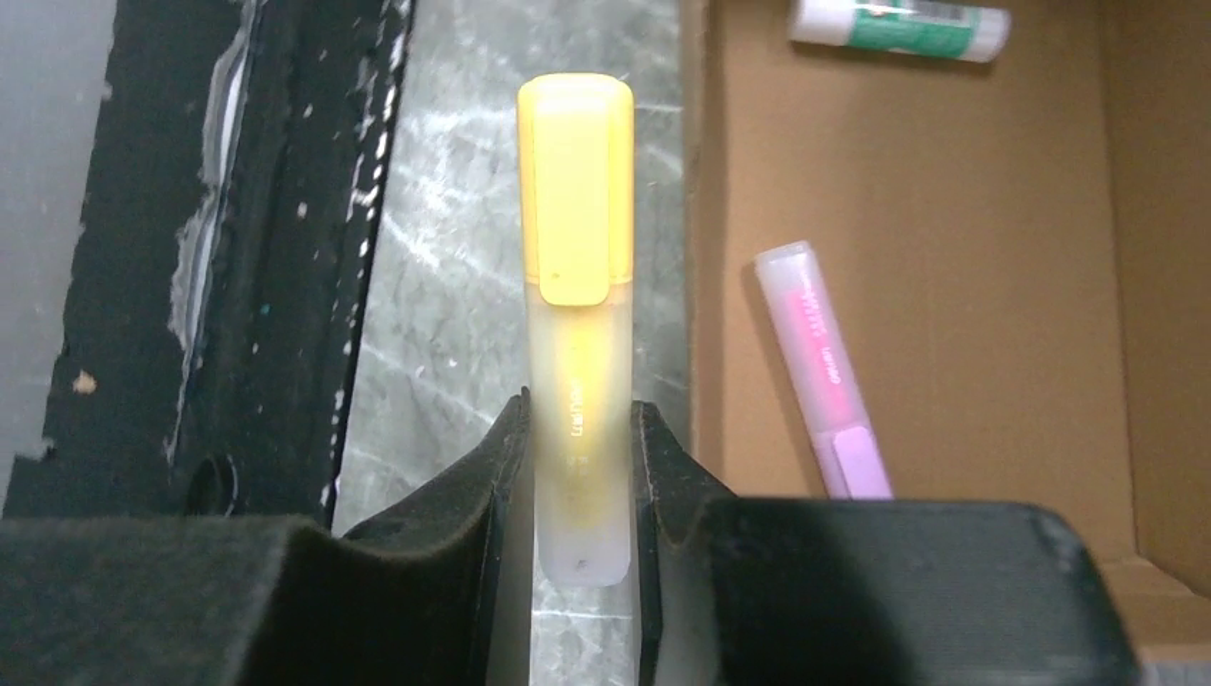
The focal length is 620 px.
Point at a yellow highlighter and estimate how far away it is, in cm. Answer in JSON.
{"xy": [573, 106], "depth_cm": 11.9}
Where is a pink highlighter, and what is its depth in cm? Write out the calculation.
Position in the image: (830, 406)
Opposite edges: (794, 385), (850, 367)
Span in pixels = sqrt((850 - 794)**2 + (385 - 367)**2) = 59 px
True span ~ 2.2 cm
Distance = focal length * true span / span in pixels = 620 * 2.2 / 59 = 23.1 cm
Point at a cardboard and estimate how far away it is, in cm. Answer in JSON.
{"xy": [990, 189], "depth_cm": 25.3}
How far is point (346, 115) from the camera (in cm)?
25.4
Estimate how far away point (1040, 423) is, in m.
0.25
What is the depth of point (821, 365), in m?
0.23
